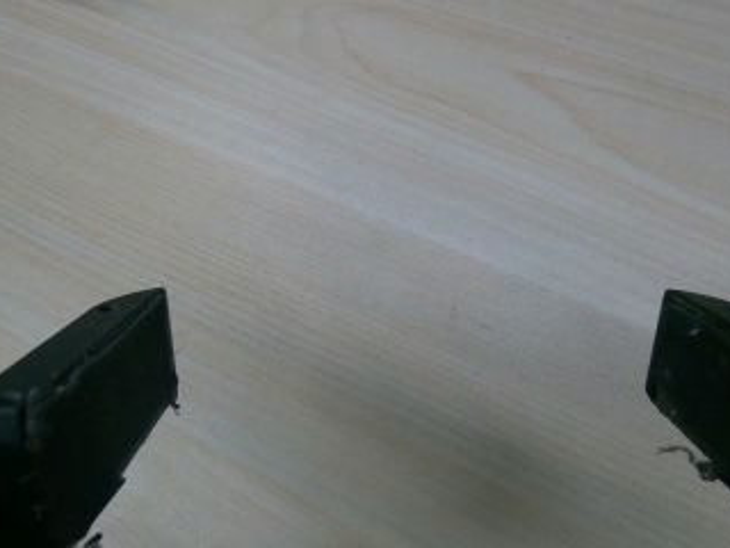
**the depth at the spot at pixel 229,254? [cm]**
Maybe 15.7 centimeters.

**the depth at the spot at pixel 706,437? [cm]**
Maybe 7.9 centimeters.

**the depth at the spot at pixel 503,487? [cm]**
Maybe 12.9 centimeters.

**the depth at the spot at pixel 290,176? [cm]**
Maybe 16.5 centimeters.

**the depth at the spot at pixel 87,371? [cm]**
Maybe 6.6 centimeters.

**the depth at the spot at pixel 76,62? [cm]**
Maybe 19.1 centimeters.

